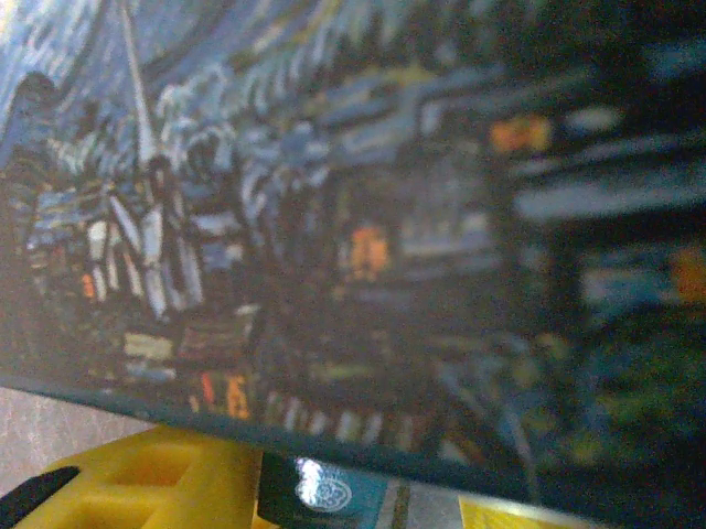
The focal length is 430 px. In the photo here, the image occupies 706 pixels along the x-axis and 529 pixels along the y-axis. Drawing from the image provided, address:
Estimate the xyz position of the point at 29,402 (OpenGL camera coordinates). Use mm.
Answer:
(-215, -93, -280)

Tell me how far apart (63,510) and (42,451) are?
11.45 inches

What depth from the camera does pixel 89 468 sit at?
64 millimetres

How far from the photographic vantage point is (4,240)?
0.188 ft

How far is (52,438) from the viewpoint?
0.263 metres

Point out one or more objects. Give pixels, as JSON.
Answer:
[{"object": "padlock", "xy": [328, 485]}]

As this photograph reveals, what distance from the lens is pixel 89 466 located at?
6.4 cm

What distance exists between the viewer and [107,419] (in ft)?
0.709

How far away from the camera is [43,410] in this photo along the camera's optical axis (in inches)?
10.51

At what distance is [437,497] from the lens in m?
0.111

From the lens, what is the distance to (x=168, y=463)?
70 millimetres

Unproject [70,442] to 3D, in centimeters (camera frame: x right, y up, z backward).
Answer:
(-16.7, -10.6, -24.8)
